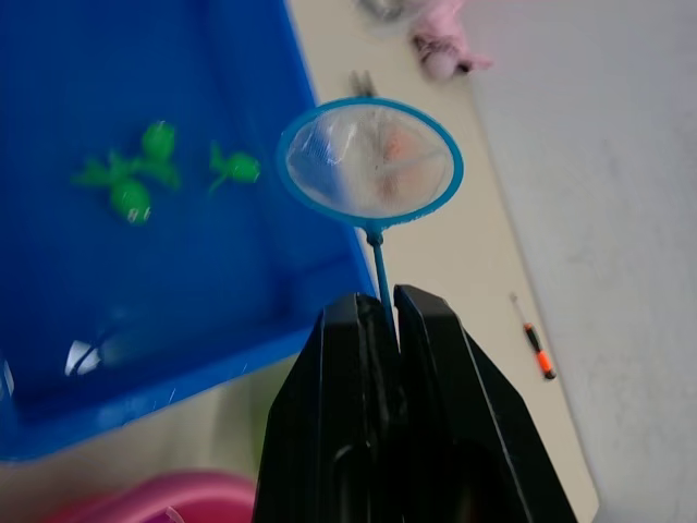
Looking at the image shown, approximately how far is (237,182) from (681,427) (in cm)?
69.8

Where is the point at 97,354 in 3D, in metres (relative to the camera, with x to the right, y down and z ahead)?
(-0.120, 0.045, 0.203)

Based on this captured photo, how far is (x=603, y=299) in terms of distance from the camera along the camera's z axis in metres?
0.603

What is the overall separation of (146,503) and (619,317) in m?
0.655

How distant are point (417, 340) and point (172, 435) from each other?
7.53 inches

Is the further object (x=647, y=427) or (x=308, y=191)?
(x=647, y=427)

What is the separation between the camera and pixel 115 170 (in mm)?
227

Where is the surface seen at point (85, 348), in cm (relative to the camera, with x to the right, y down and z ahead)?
(-12.5, 4.2, 20.1)

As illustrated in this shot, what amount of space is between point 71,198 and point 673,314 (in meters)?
0.706

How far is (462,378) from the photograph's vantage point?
6.3 centimetres

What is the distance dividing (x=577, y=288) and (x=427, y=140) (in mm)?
500

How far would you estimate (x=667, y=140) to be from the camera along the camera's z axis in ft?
1.831

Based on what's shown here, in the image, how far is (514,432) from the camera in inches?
2.32

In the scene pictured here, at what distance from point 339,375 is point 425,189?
12.0 cm

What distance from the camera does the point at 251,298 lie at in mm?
264

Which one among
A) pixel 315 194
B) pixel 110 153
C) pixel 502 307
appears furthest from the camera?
pixel 502 307

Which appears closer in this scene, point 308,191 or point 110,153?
point 308,191

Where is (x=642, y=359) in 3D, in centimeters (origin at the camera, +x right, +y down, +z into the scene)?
(42.5, 14.3, 60.9)

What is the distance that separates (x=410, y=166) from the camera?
178mm

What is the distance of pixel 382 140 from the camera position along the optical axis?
18.5 cm

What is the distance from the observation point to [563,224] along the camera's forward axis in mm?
602

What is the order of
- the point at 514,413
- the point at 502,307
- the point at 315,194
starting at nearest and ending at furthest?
the point at 514,413, the point at 315,194, the point at 502,307

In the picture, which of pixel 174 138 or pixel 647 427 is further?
pixel 647 427
